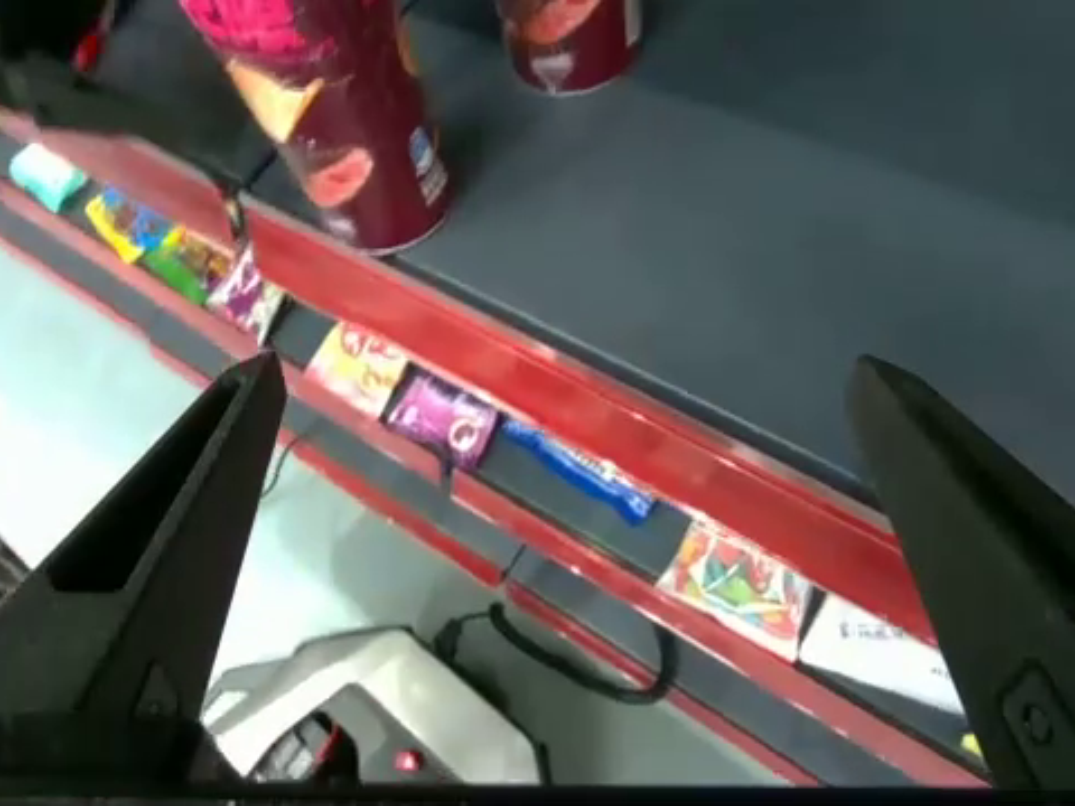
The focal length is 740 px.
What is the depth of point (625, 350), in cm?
29.0
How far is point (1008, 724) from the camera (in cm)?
8.5
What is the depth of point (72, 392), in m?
1.50
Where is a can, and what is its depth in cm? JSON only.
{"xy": [316, 57], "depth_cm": 23.3}
